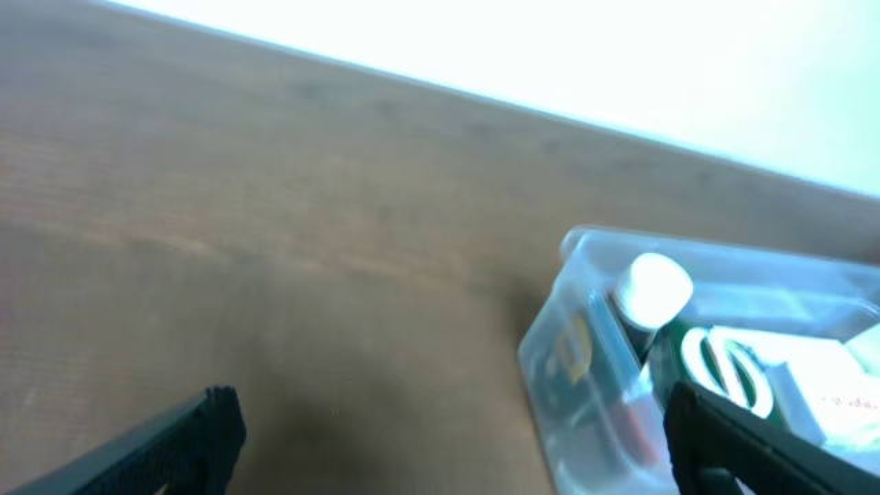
**Question:** How far does the bottle at pixel <652, 293> sit from the gripper fingertips? Measure in cm. Reply in plain English.
**Answer:** Around 15.3 cm to the bottle at pixel <652, 293>.

**Question:** How far does the container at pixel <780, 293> sit from the gripper fingertips? Measure in cm. Reply in plain English.
**Answer:** Around 35.5 cm to the container.

